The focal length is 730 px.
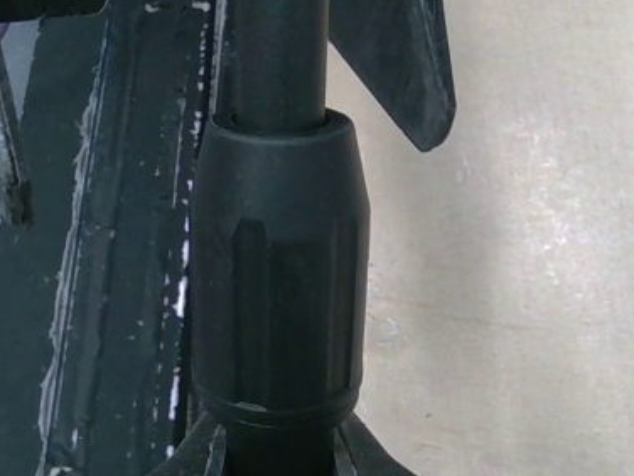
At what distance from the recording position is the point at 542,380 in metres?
0.28

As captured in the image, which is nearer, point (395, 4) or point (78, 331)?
point (395, 4)

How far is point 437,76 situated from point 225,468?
0.344 ft

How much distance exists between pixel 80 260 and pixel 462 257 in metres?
0.18

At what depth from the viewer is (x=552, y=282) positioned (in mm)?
288

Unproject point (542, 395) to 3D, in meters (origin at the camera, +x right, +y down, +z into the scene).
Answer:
(0.083, 0.058, 0.273)

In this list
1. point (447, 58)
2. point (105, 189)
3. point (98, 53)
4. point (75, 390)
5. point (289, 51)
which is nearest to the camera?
point (289, 51)

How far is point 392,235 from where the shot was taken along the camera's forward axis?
0.32 meters

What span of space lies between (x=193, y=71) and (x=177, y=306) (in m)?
0.13

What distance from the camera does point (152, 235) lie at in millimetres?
350

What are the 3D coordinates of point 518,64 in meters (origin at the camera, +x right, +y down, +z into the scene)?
(0.090, -0.077, 0.330)

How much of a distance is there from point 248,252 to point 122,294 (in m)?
0.27

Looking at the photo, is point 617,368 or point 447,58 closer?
point 447,58

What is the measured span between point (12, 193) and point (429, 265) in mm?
202

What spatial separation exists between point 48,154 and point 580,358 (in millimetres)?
281

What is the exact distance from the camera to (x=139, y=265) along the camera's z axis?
34.5 centimetres

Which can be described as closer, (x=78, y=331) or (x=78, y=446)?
(x=78, y=446)

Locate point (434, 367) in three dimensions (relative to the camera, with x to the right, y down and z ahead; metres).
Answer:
(0.046, 0.051, 0.289)

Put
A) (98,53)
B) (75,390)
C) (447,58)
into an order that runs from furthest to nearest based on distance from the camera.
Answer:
(98,53), (75,390), (447,58)

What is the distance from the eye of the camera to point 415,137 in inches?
7.01

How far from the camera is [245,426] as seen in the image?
0.324 feet

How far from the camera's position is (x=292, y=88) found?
0.09m

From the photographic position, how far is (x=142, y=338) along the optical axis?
330 mm
